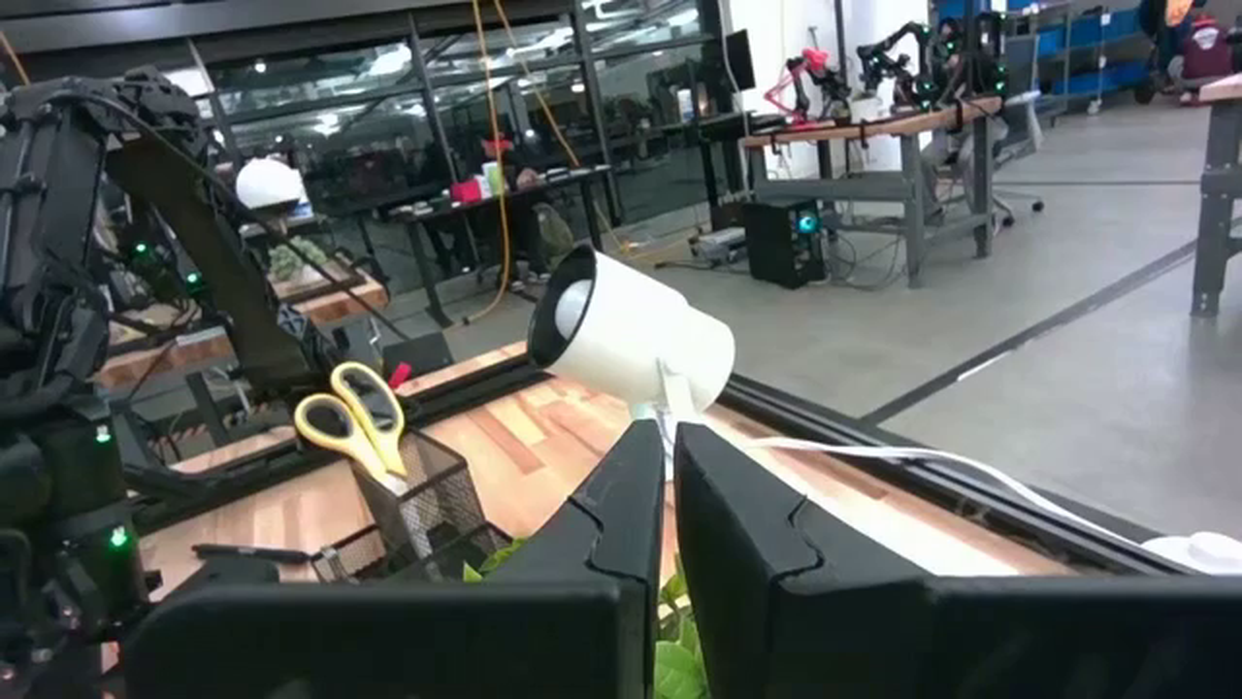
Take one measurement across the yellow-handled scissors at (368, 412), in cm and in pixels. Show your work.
Real size ≈ 6.2 cm
Opposite edges: (344, 454), (385, 383)
Size in pixels = √((385 − 344)² + (454 − 383)²) = 82 px
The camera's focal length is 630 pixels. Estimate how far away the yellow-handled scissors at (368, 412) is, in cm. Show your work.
Distance = focal length × real size / size in pixels = 630 × 6.2 / 82 = 47.6 cm
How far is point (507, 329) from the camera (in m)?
3.67
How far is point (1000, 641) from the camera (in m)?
0.04
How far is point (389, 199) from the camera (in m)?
4.48
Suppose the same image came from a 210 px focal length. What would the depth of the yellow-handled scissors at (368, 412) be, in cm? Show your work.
Distance = focal length × real size / size in pixels = 210 × 6.2 / 82 = 15.9 cm
